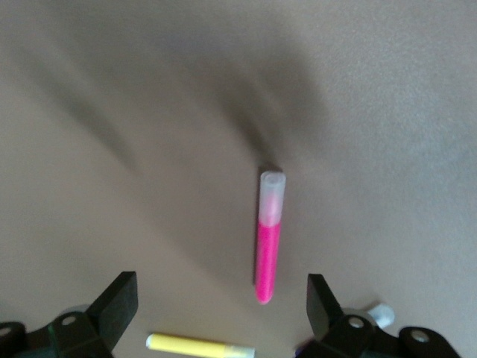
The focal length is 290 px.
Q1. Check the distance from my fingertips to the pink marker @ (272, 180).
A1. 2.8 in

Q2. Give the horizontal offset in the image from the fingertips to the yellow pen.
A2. Left: 1.7 in

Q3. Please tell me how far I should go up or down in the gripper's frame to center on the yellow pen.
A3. Down: 5.7 in

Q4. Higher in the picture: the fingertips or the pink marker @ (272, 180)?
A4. The pink marker @ (272, 180)

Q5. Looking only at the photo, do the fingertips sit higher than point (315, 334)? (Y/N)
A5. Y

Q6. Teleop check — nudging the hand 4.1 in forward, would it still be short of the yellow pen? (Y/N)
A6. Y

